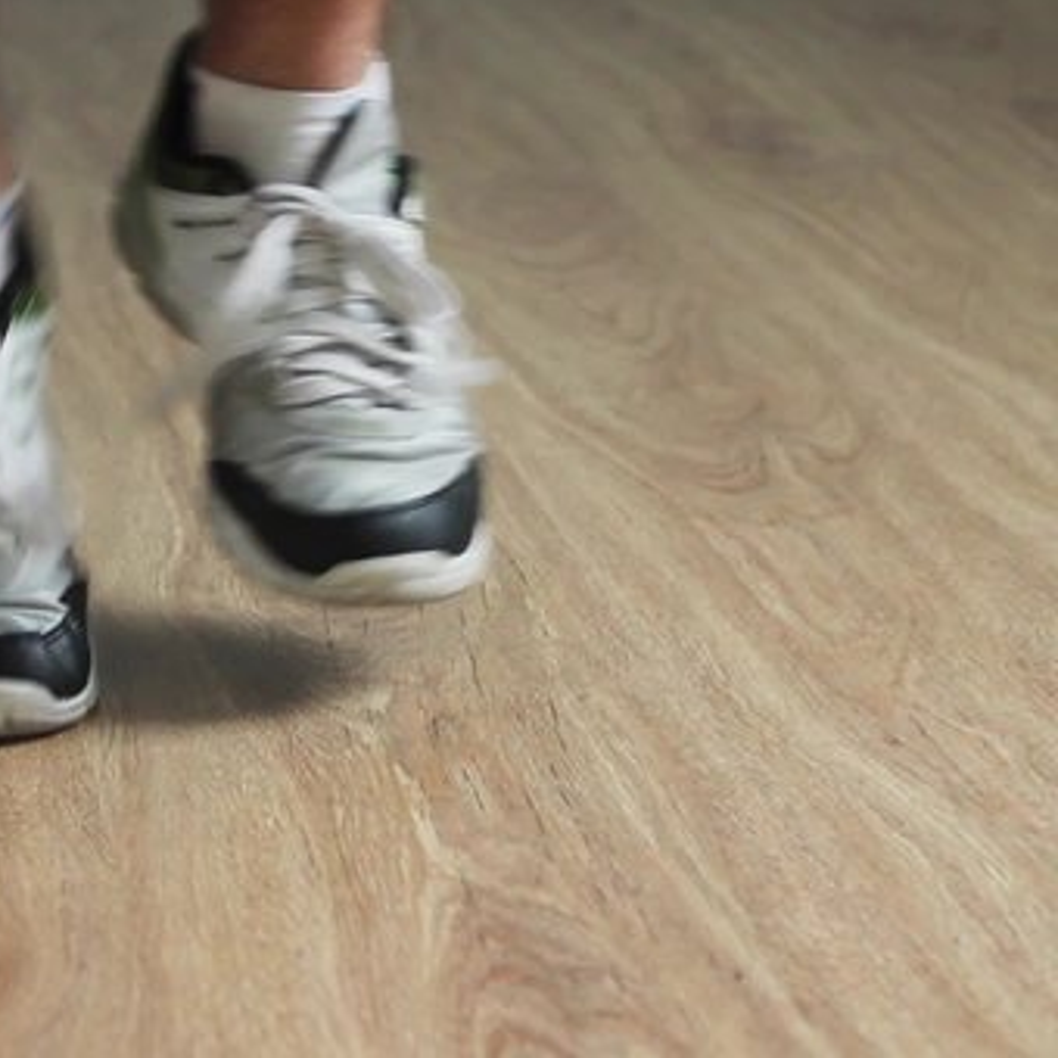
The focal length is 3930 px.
Relative to the camera, the shoelace located at (343, 309) sits at a depth of 1.50 metres.
Side to side, the width of the white sneaker located at (318, 356) is about 0.10 metres.
The segment joining the shoelace located at (343, 309) and the white sock located at (281, 119) has a length of 0.08 metres.
